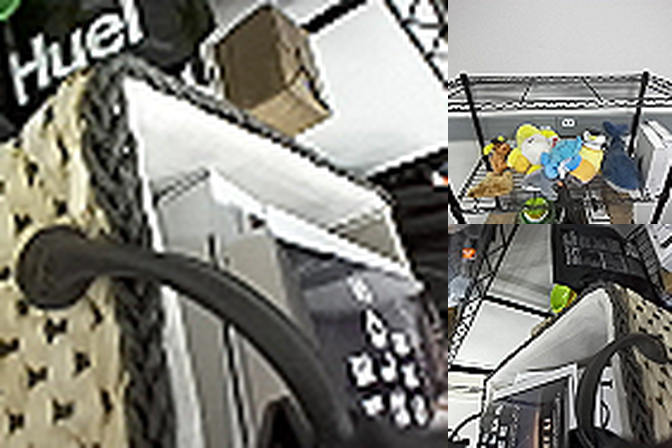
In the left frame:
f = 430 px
What's the range from the camera to pixel (112, 30)? -> about 0.437 m
Please tell me whether pixel (236, 45) or pixel (445, 254) is farther from the camera. -> pixel (445, 254)
Say the depth of the cardboard box located at (269, 59). -> about 0.631 m
Please report the distance between the lens and pixel (12, 64). -> about 0.480 m
how far between pixel (245, 54) and the cardboard box located at (269, 59) -> about 0.050 m
How far does pixel (445, 254) sit from pixel (417, 207)? -> about 0.185 m
Depth ordering question: pixel (245, 54) in front of pixel (417, 207) relative to the camera? Return a boolean. -> true
